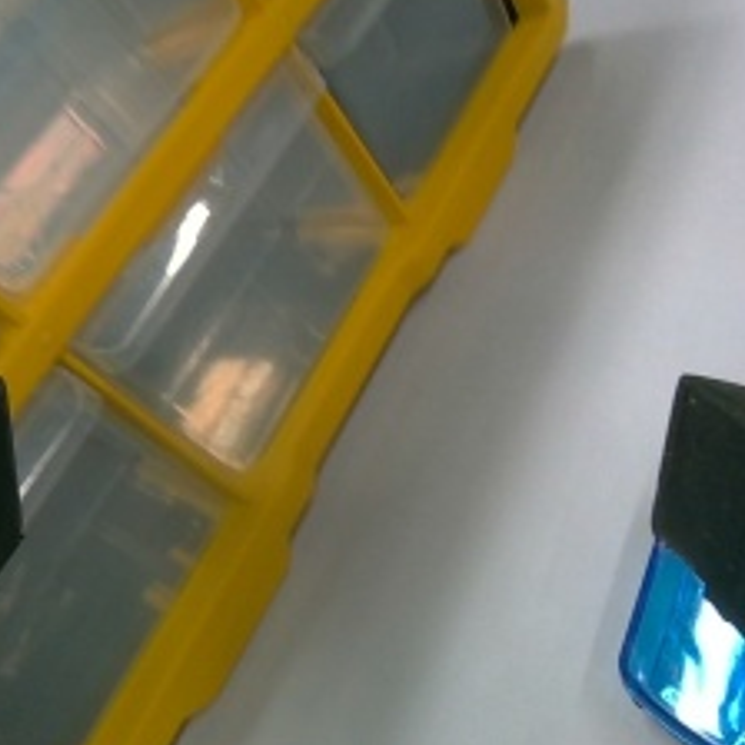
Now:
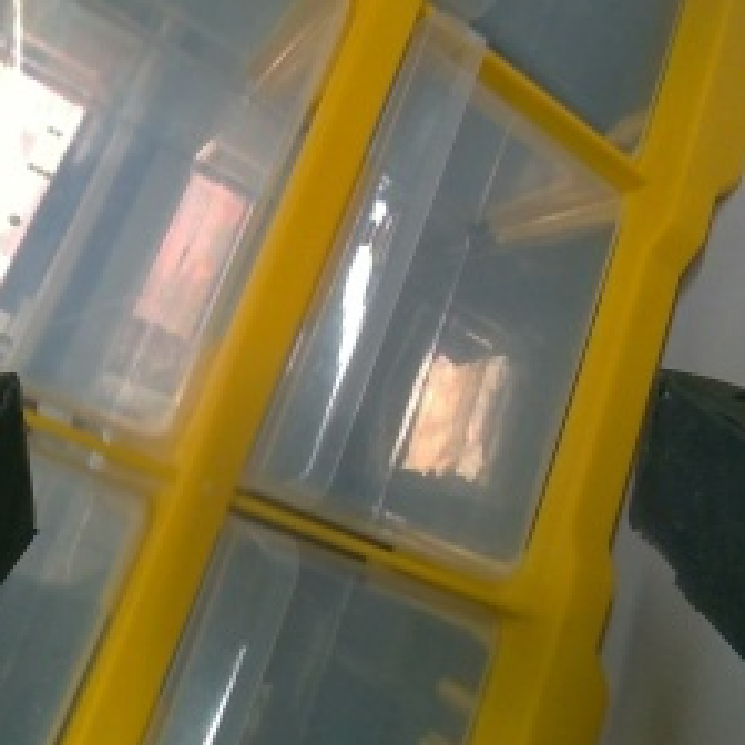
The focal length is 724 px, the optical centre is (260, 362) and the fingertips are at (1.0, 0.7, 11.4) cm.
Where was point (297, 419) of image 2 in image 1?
[123, 308]
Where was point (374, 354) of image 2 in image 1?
[190, 281]
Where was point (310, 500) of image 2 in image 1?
[117, 368]
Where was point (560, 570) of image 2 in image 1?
[279, 474]
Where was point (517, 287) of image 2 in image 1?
[304, 276]
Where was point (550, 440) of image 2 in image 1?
[294, 387]
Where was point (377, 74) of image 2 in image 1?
[243, 81]
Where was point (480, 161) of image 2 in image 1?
[303, 172]
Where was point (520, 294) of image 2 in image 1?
[305, 281]
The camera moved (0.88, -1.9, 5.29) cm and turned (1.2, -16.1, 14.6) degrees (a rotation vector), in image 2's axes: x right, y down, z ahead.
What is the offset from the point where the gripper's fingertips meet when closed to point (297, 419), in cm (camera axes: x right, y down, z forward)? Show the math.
In image 1: (123, 308)
Lens distortion: small
Without the rotation = (123, 308) rotated by (-1.2, 16.1, -14.6) degrees = (319, 334)
Shift in y = 334 − 419 = -85 px
Pixels from centre = 334 − 362 = -28 px
Depth = (focal length × move down − pixels from centre × move ahead) / shift = (724 × (-1.9) − (-28) × 5.29) / (-85) = (-1375.6 − (-148.12)) / (-85) = -1227.48 / (-85) = 14.4 cm
Right of the camera = (x − centre x) × depth / focal length = (297 − 260) × 14.4 / 724 = 0.7 cm
Down from the camera = (y − centre y) × depth / focal length = (419 − 362) × 14.4 / 724 = 1.1 cm
Offset = (right, down, depth) − fingertips = (0.7, 1.1, 14.4) − (1.0, 0.7, 11.4) = (-0.3, 0.4, 3.0) cm
Between the fingers? no
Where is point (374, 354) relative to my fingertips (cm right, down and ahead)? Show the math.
In image 1: (190, 281)
Lens distortion: small
Without the rotation = (190, 281) rotated by (-1.2, 16.1, -14.6) degrees = (376, 290)
Shift in y = 290 − 354 = -64 px
Pixels from centre = 290 − 362 = -72 px
Depth = (focal length × move down − pixels from centre × move ahead) / shift = (724 × (-1.9) − (-72) × 5.29) / (-64) = (-1375.6 − (-380.88)) / (-64) = -994.72 / (-64) = 15.5 cm
Right of the camera = (x − centre x) × depth / focal length = (374 − 260) × 15.5 / 724 = 2.4 cm
Down from the camera = (y − centre y) × depth / focal length = (354 − 362) × 15.5 / 724 = -0.2 cm
Offset = (right, down, depth) − fingertips = (2.4, -0.2, 15.5) − (1.0, 0.7, 11.4) = (1.4, -0.9, 4.1) cm
Between the fingers? no
